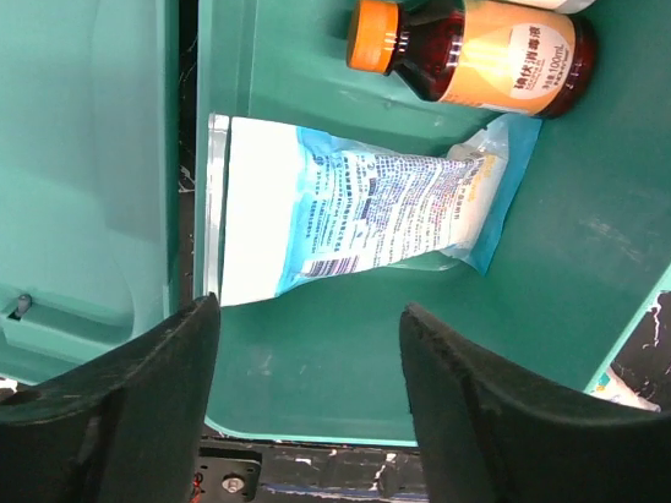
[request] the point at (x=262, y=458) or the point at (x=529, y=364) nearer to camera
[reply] the point at (x=529, y=364)
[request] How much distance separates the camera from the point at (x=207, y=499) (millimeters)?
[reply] 456 millimeters
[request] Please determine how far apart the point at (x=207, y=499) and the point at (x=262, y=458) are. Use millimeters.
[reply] 85 millimeters
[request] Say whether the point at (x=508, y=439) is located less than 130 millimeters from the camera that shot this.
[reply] yes
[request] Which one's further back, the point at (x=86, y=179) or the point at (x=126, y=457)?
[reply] the point at (x=86, y=179)
